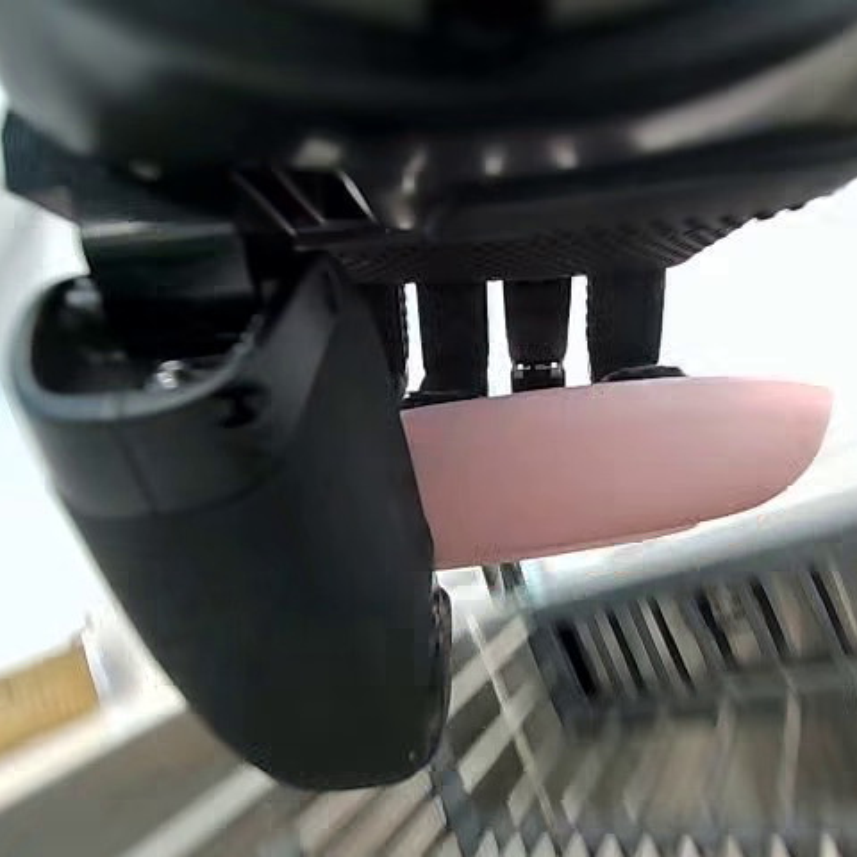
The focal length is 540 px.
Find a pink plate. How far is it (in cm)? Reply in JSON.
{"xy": [549, 472], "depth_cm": 8.4}
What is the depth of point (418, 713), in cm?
7.2
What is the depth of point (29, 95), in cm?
4.4
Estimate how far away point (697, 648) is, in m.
0.266
